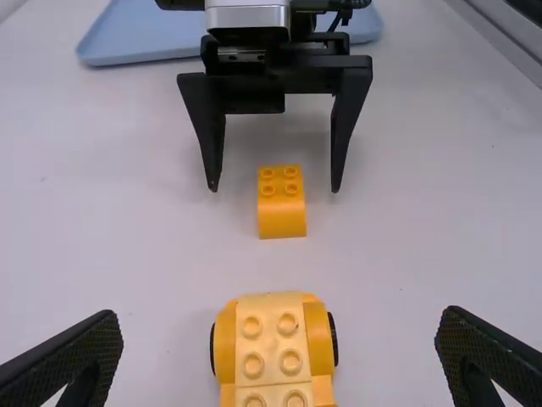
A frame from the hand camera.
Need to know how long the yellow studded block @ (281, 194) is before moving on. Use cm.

5.1 centimeters.

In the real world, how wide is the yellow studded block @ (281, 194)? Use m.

0.030 meters.

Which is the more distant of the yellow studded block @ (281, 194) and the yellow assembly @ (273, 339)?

The yellow studded block.

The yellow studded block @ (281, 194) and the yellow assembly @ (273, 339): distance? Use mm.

100 millimeters.

